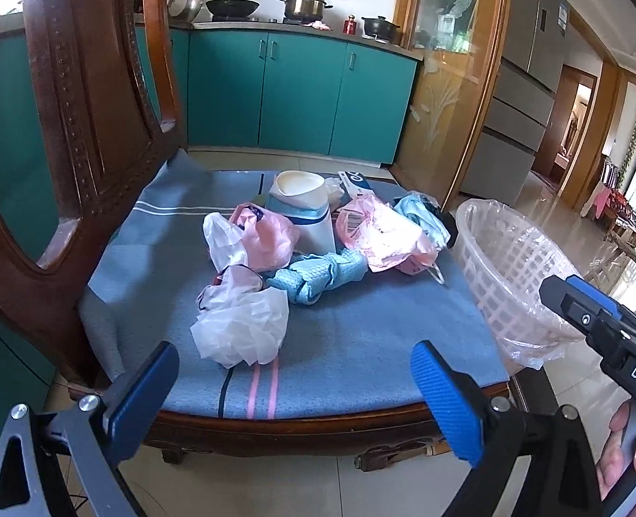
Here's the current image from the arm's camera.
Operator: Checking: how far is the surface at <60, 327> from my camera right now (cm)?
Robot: The depth is 13.2 cm.
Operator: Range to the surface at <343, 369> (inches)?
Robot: Maybe 8.6 in.
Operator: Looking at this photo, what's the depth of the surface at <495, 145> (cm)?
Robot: Approximately 147.3 cm.
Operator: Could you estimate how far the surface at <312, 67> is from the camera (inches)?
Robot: Somewhere near 50.6 in.
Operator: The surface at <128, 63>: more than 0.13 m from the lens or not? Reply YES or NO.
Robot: YES.
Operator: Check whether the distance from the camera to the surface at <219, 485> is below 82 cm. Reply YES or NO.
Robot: YES.
